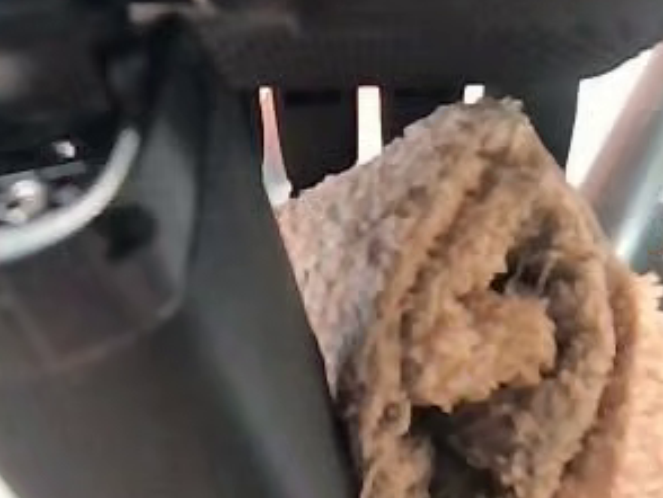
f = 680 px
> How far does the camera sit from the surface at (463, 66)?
Roughly 7.7 cm
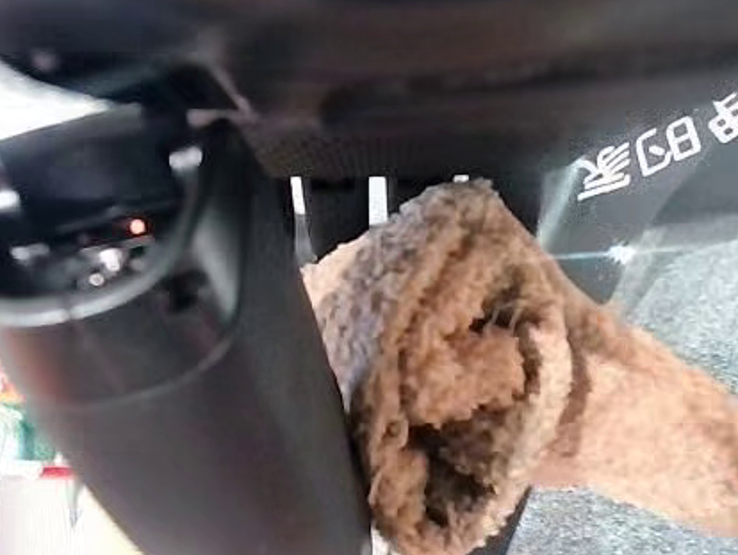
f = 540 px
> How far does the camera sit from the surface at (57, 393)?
Roughly 6.1 cm
